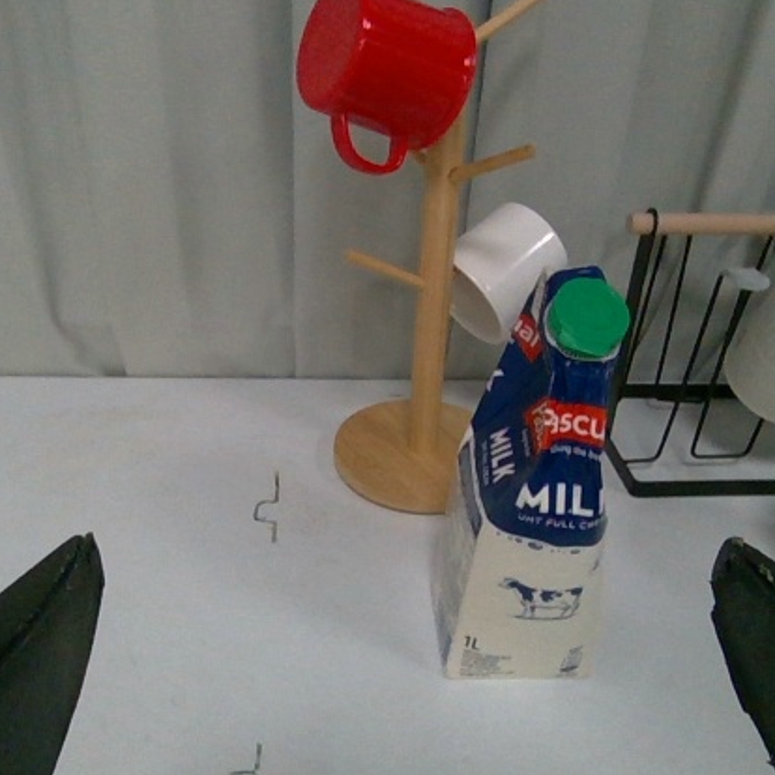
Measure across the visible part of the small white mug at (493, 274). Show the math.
True size ≈ 8.7 cm
Edges: (457, 320), (540, 216)
Size in pixels = √((540 - 457)² + (320 - 216)²) = 133 px
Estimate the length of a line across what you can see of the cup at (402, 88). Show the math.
True size ≈ 8.8 cm
Edges: (298, 53), (461, 108)
Size in pixels = √((461 - 298)² + (108 - 53)²) = 172 px
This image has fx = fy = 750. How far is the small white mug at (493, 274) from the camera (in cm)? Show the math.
Depth = focal length · true size / size in pixels = 750 · 8.7 / 133 = 49.1 cm
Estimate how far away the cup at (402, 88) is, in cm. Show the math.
Depth = focal length · true size / size in pixels = 750 · 8.8 / 172 = 38.4 cm
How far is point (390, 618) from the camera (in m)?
0.417
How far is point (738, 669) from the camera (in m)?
0.094
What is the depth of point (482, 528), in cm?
33.0
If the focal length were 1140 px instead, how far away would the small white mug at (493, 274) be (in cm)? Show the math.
Depth = focal length · true size / size in pixels = 1140 · 8.7 / 133 = 74.6 cm
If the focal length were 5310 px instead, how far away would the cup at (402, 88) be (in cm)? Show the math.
Depth = focal length · true size / size in pixels = 5310 · 8.8 / 172 = 271.7 cm
